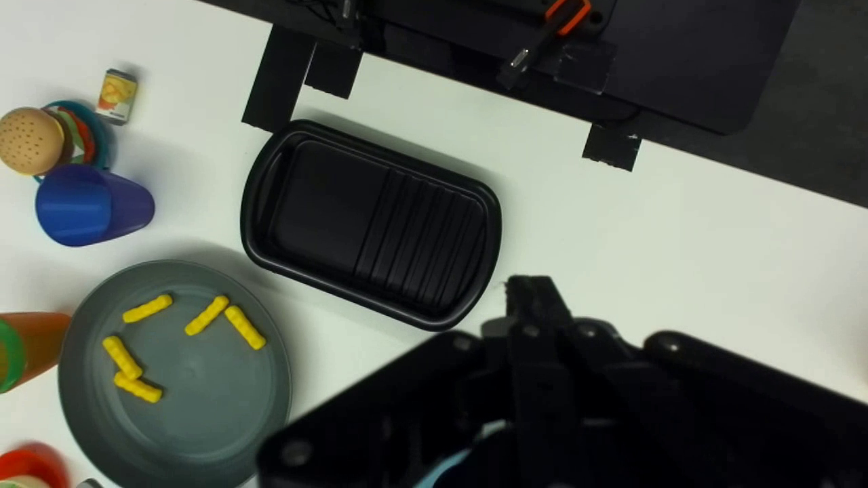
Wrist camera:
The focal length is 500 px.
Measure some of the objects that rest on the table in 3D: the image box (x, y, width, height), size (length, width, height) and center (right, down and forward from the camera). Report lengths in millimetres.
blue plastic cup: [36, 165, 119, 82], [77, 74, 76], [-334, -38, 508] mm

